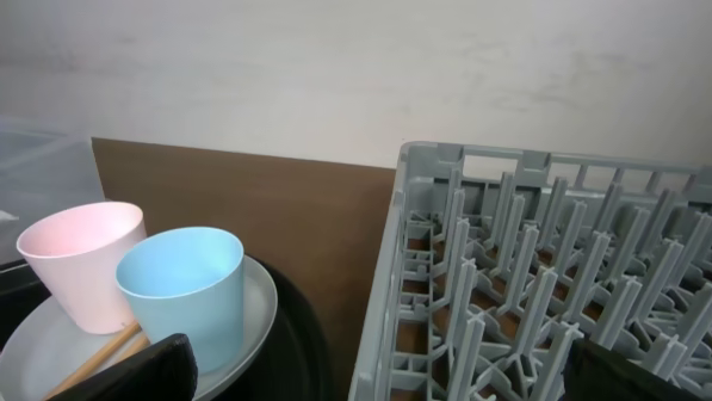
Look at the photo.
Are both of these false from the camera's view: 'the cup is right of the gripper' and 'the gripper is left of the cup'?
Yes
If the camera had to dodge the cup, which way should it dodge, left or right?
Right
